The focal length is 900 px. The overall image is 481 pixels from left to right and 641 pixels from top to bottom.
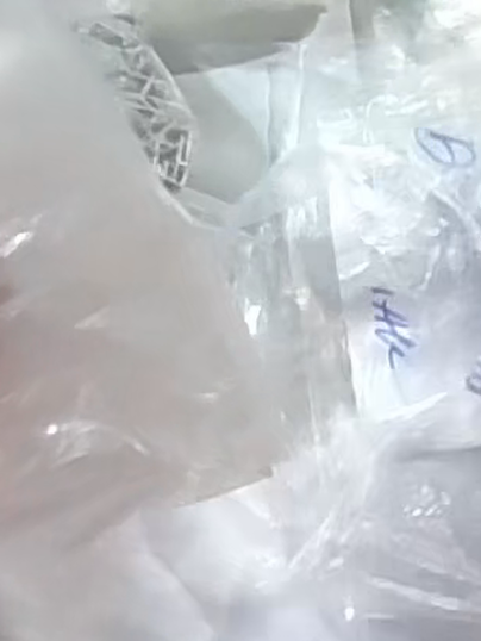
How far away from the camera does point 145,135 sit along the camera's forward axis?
1.908ft

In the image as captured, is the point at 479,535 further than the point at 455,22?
No

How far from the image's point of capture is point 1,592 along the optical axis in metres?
0.524

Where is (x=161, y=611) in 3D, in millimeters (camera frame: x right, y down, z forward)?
(-44, 163, 519)

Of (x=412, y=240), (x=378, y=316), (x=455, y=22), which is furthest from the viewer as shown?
(x=455, y=22)

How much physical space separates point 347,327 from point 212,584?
0.569ft

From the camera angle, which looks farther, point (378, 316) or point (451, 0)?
point (451, 0)

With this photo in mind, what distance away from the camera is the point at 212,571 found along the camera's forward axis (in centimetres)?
52.2

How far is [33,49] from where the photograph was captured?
0.315 meters

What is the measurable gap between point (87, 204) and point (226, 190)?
270 mm

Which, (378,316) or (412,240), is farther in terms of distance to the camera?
(378,316)

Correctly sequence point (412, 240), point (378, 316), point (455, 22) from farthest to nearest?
point (455, 22), point (378, 316), point (412, 240)

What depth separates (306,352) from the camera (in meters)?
0.564

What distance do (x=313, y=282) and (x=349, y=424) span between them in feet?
0.328

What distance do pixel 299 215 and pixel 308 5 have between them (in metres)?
0.171

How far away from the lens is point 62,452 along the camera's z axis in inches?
13.93

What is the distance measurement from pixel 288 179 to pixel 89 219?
270 millimetres

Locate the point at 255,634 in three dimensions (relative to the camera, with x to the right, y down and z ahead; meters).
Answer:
(0.009, 0.174, 0.516)

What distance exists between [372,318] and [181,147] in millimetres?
171

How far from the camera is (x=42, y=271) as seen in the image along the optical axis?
0.357 metres

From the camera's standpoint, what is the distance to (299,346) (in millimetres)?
565

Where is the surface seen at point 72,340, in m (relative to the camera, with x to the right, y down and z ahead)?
(-0.067, 0.007, 0.359)

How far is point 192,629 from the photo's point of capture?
1.693ft
